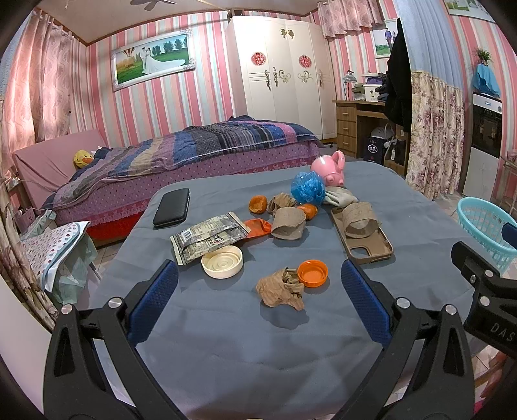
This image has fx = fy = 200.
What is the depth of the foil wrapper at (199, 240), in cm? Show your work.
True size ≈ 12.7 cm
Opposite edges: (173, 252), (242, 221)
Size in the image = √((242 - 173)² + (252 - 221)²) = 76 px
Depth = focal length · true size / size in the image = 200 · 12.7 / 76 = 33.4 cm
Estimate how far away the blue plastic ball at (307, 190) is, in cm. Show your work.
True size ≈ 6.0 cm
Opposite edges: (306, 203), (309, 172)
Size in the image = √((309 - 306)² + (203 - 172)²) = 31 px
Depth = focal length · true size / size in the image = 200 · 6.0 / 31 = 38.7 cm
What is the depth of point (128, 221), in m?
1.143
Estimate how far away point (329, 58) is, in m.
2.497
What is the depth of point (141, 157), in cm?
120.5
